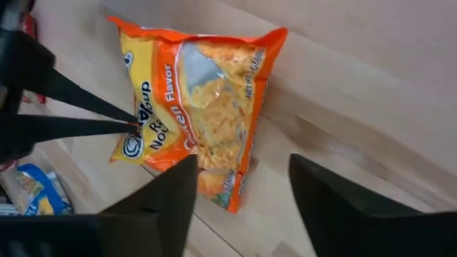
Prompt: Please tell me how far I should go up or down in the gripper's own frame to center on the orange Maruchan packet at <201, 73>. Measure in cm.
Response: 3.8cm up

Prompt: How much lateral travel brings the tool tip in line with the orange Maruchan packet at <201, 73> in cm?
Response: 2.6cm left

Prompt: Teleop check — nudging the hand 6cm forward, would it still be short of the orange Maruchan packet at <201, 73>? Yes or no?
Response: No

